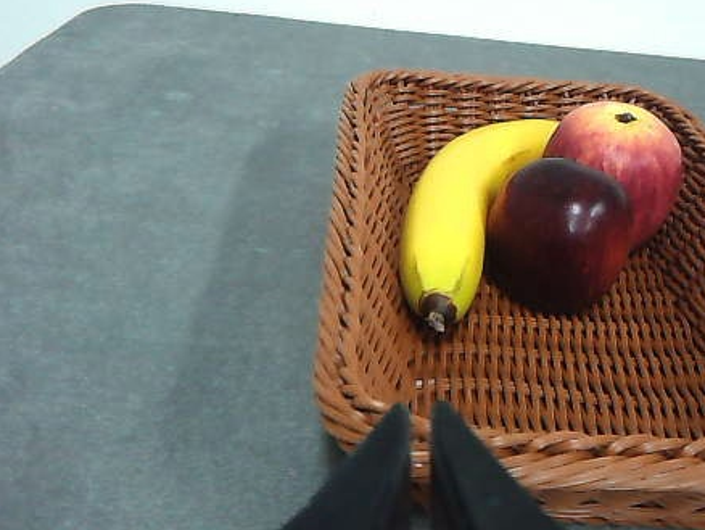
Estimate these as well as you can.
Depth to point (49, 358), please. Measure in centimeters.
30.5
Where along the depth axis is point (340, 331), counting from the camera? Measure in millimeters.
227
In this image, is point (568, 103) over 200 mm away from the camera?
Yes
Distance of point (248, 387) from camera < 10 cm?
No
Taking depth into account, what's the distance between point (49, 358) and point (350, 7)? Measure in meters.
0.504
